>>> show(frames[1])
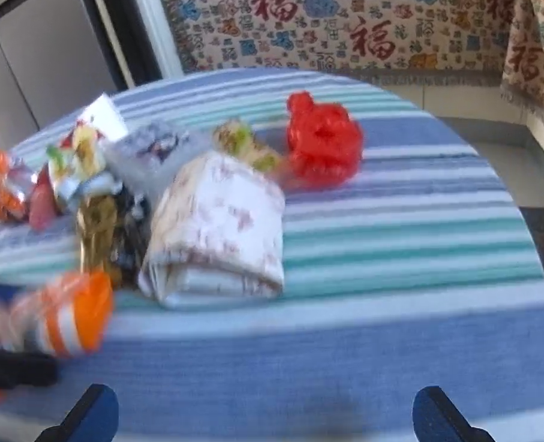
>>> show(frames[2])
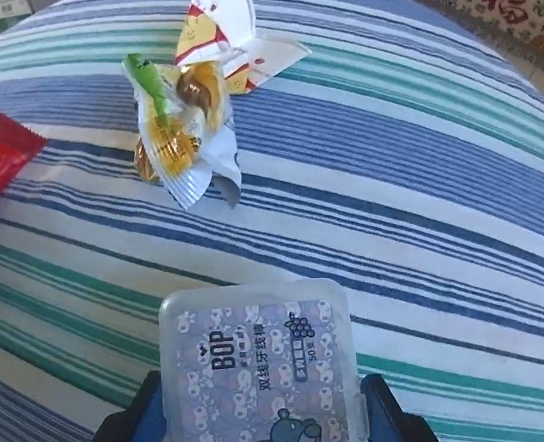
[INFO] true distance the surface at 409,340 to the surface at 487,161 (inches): 4.9
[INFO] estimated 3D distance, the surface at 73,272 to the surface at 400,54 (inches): 9.9
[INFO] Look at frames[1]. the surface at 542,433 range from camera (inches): 4.1
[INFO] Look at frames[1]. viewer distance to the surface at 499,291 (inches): 6.2
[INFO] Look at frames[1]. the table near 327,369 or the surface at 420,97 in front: table near 327,369
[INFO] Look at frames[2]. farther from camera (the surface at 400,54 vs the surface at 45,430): surface at 400,54
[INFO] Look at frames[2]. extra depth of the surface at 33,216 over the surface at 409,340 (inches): 1.1
